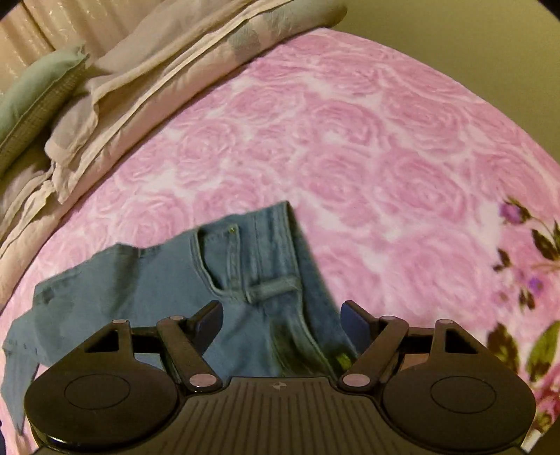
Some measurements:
Question: What's the range from the camera to the point at 278,294? Measure in centimeters. Just the number.
Answer: 22.9

Question: Tell which is farther away: the point at 215,119 or the point at 460,337.
Answer: point at 215,119

Question: Tell me the distance between the point at 102,295 and the point at 278,294. Measure in centimeters. Just the number.
Answer: 25.2

Question: What is the distance between the camera and the point at 95,166? Measure in centimeters. Just the number.
Answer: 38.6

Question: Camera-wise, the point at 102,295 or the point at 184,102, which is closer?
Answer: point at 102,295

Question: Say how far the point at 184,102 is from the point at 215,119. Measure in centimeters. Just the number.
Answer: 10.8

Question: Distance, the point at 95,166 to the point at 237,97? Measure in centimeters. Just the number.
Answer: 29.6

Question: Tell me if the point at 237,97 is nearer to the camera than 90 cm. (Y/N)
Answer: Y

